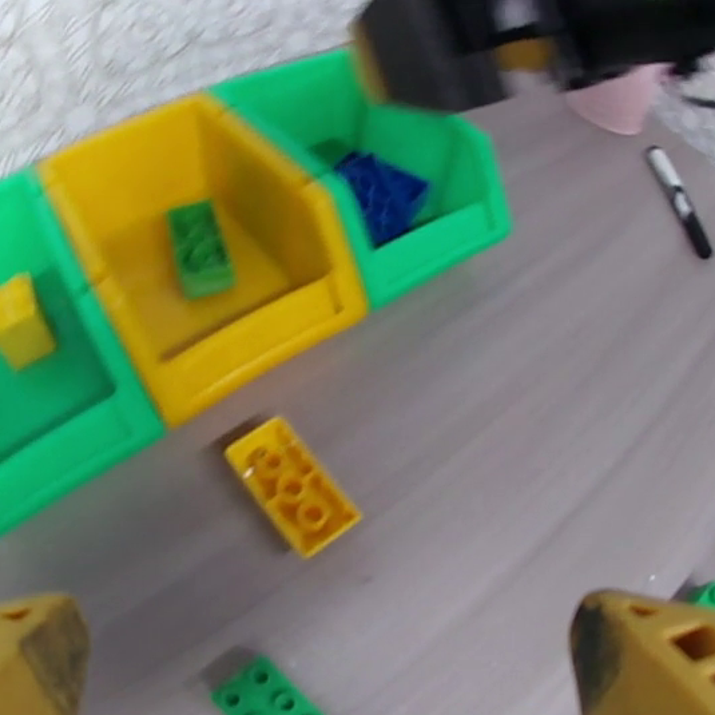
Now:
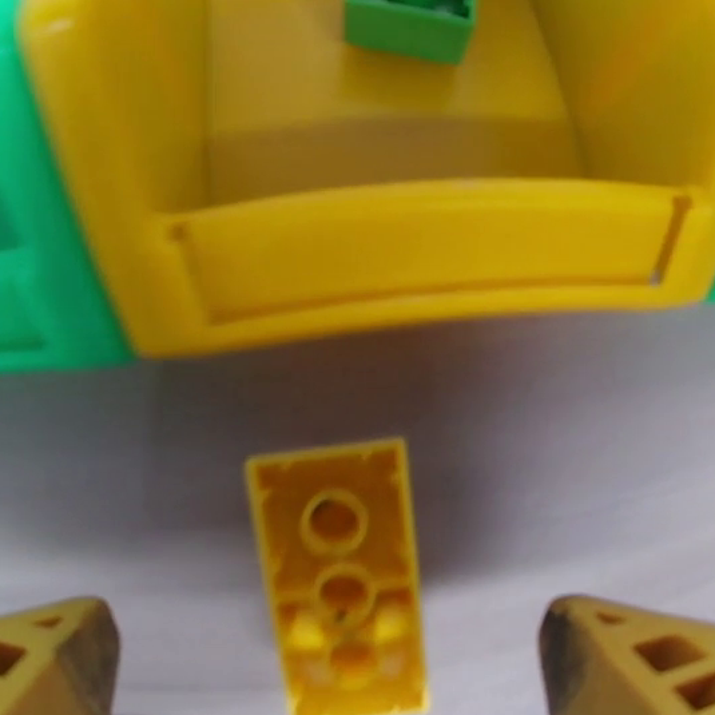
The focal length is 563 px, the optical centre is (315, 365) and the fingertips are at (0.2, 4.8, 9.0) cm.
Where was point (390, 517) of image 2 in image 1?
[293, 448]
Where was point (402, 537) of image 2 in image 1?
[302, 452]
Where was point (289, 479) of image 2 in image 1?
[246, 451]
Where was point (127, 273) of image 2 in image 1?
[157, 386]
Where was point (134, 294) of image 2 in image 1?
[161, 395]
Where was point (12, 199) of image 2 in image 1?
[112, 368]
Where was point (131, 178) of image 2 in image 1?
[149, 351]
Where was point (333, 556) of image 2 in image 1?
[279, 473]
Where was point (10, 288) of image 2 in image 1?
[114, 410]
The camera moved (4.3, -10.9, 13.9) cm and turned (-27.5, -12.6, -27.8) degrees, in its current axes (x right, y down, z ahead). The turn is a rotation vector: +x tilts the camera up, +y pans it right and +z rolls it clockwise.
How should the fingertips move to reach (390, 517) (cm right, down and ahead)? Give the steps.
Match in image 1: (293, 448)
Lens distortion: small
Corrected for the turn = (293, 448) rotated by (27.5, 12.6, 27.8) degrees = (447, 190)
Disparity in y = 190 − 517 = -327 px
Pixels from centre = 190 − 365 = -175 px
Depth = (focal length × move down − pixels from centre × move ahead) ÷ disparity = (563 × (-10.9) − (-175) × 13.9) ÷ (-327) = (-6136.7 − (-2432.5)) ÷ (-327) = -3704.2 ÷ (-327) = 11.3 cm
Right of the camera ≈ 1.6 cm
Down from the camera ≈ 3.2 cm
From the fingertips = (right, down, depth) − fingertips = (1.6, 3.2, 11.3) − (0.2, 4.8, 9.0) = (1.4, -1.6, 2.3) cm
Between the fingers? no
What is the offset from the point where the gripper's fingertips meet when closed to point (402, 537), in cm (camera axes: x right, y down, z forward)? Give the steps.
Match in image 1: (302, 452)
Lens distortion: small
Corrected for the turn = (302, 452) rotated by (27.5, 12.6, 27.8) degrees = (453, 198)
Disparity in y = 198 − 537 = -339 px
Pixels from centre = 198 − 365 = -167 px
Depth = (focal length × move down − pixels from centre × move ahead) ÷ disparity = (563 × (-10.9) − (-167) × 13.9) ÷ (-339) = (-6136.7 − (-2321.3)) ÷ (-339) = -3815.4 ÷ (-339) = 11.3 cm
Right of the camera ≈ 1.8 cm
Down from the camera ≈ 3.6 cm
From the fingertips = (right, down, depth) − fingertips = (1.8, 3.6, 11.3) − (0.2, 4.8, 9.0) = (1.6, -1.2, 2.3) cm
Between the fingers? no
